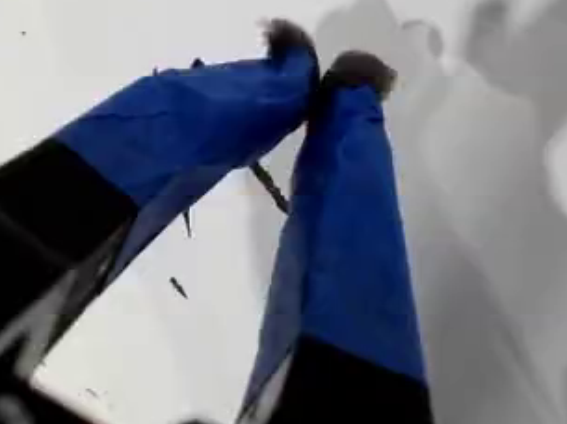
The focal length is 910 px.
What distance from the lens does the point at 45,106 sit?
0.251m

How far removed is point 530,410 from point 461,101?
63mm

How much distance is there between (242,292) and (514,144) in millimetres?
78

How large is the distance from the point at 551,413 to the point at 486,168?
50 millimetres

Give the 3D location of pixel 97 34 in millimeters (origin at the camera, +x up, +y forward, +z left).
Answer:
(46, 236, 49)

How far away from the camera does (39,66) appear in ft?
0.820

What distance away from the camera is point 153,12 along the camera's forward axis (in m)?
0.225

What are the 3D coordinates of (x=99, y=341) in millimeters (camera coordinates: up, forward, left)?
(-34, 251, 49)

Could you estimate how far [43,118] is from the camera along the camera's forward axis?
25.3 cm

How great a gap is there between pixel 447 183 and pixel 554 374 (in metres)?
0.043

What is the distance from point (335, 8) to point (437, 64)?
1.07 inches

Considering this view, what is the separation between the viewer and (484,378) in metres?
0.190

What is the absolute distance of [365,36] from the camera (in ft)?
0.634

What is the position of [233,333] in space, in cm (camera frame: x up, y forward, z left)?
(-2.9, 22.5, 1.2)

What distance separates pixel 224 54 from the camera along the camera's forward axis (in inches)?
8.45

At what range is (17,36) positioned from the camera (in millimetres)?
253

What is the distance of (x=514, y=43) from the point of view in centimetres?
17.5
